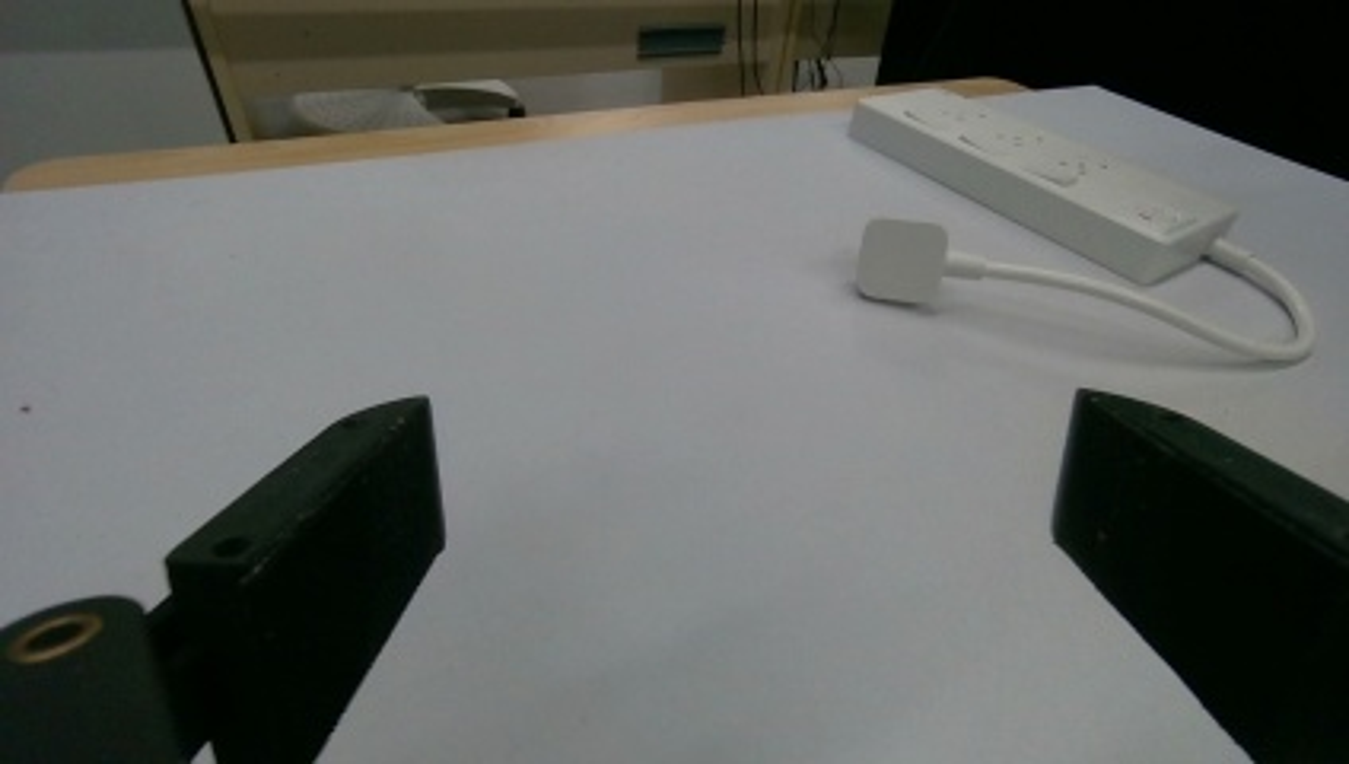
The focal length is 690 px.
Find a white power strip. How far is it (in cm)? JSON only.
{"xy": [1137, 221], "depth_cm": 34.9}
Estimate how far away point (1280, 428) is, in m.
0.269
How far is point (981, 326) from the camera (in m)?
0.307
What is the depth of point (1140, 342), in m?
0.307
